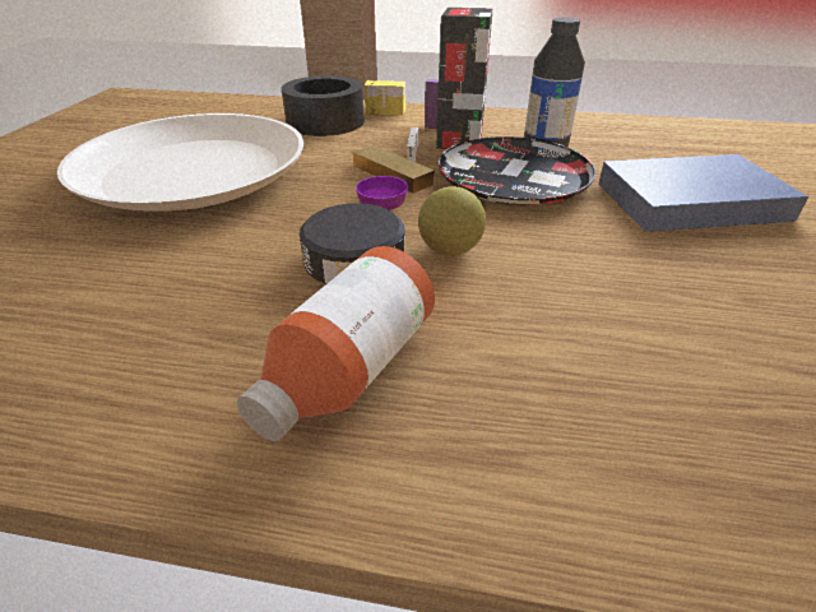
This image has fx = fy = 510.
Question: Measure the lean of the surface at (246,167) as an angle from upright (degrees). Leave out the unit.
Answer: 90

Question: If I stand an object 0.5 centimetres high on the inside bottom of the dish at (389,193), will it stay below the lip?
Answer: Yep

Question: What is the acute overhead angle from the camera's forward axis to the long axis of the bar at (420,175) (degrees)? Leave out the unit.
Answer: 43

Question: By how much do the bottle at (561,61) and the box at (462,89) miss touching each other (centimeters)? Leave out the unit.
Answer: 5.3

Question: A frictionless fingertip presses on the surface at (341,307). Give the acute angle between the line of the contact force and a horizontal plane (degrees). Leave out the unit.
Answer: 78

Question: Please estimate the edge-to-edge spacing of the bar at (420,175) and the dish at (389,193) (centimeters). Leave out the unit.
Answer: 0.8

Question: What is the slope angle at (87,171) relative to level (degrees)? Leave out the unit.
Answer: 34

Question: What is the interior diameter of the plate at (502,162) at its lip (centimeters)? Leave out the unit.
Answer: 16.4

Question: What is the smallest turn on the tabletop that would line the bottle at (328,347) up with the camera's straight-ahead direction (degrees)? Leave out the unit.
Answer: 30

